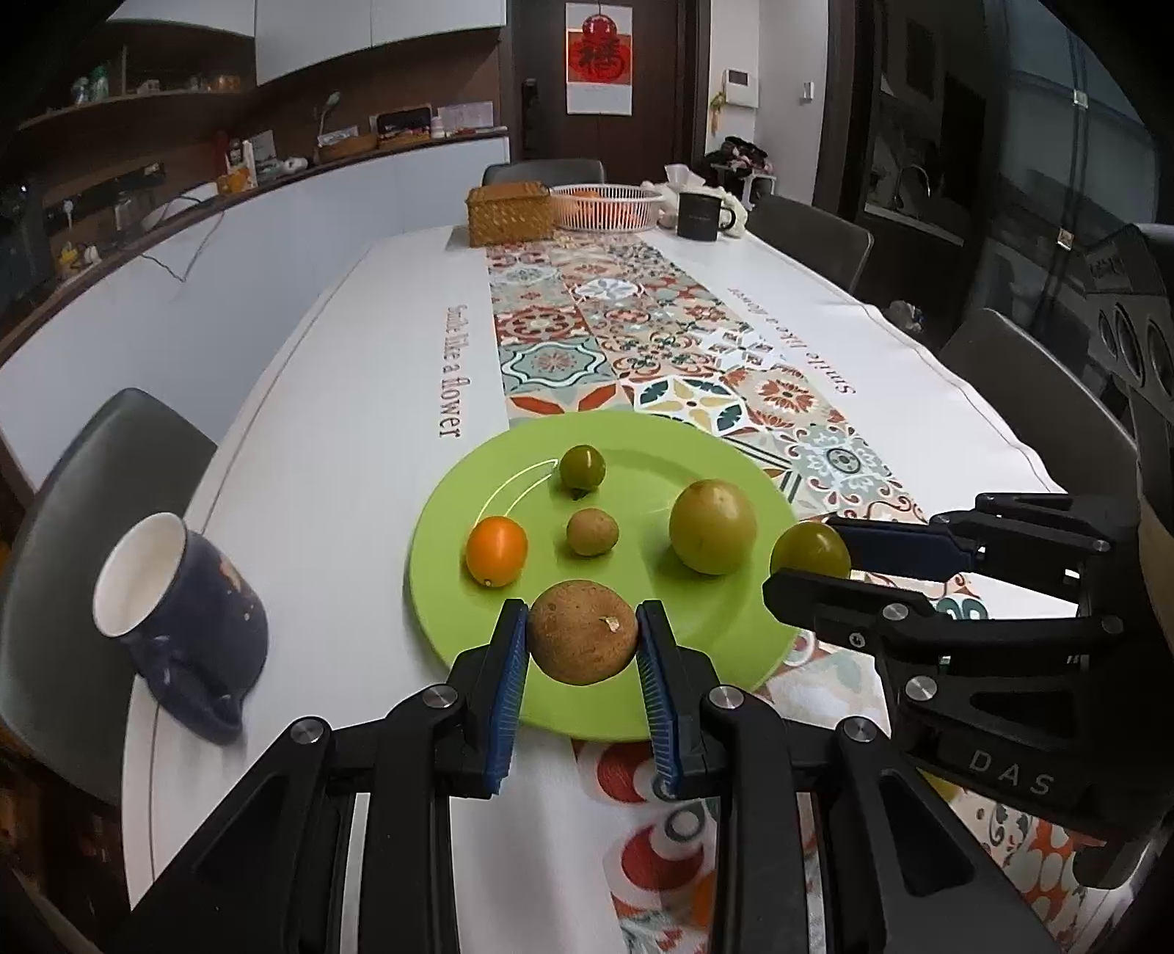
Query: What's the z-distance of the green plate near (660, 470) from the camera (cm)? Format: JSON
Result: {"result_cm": 29}
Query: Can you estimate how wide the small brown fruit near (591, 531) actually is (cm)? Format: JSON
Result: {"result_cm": 3}
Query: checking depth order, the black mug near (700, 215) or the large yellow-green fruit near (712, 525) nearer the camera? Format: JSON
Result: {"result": "large yellow-green fruit"}
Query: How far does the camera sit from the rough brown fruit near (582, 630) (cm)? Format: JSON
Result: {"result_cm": 10}
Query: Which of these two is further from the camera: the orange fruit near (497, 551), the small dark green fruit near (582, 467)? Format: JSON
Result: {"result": "small dark green fruit"}
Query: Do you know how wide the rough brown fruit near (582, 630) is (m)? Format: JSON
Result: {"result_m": 0.03}
